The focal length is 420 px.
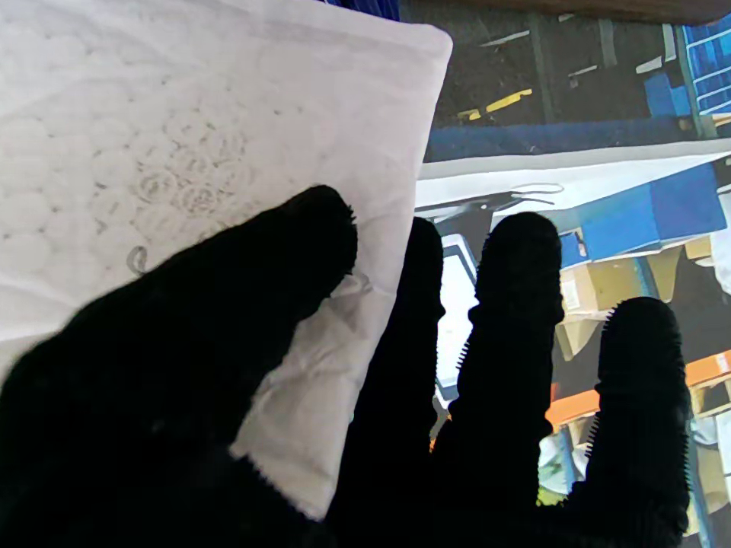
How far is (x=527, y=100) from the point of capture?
1.326ft

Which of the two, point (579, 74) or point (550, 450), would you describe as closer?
point (550, 450)

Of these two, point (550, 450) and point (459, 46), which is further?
point (459, 46)

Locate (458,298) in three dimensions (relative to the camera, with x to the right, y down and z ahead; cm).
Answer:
(8.4, 2.2, 36.6)

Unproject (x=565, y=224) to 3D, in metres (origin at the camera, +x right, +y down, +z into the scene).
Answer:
(0.194, -0.048, 0.393)

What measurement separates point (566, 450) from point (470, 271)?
0.178 m

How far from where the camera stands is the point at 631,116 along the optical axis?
0.416 metres

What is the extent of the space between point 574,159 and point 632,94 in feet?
0.350

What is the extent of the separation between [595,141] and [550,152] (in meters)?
0.053

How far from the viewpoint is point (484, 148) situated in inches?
15.37

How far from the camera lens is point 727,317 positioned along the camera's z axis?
401 millimetres

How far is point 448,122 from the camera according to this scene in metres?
0.392

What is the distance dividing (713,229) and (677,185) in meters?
0.062

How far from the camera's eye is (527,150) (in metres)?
0.395

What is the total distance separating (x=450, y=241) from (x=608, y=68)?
26.0 cm

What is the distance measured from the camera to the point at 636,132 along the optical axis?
413 mm

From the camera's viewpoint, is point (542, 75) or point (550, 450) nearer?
point (550, 450)

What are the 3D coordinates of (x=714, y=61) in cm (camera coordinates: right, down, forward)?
(38.7, -23.6, 43.6)

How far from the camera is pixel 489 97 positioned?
400mm

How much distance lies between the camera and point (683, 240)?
408mm

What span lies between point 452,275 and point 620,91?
10.70 inches
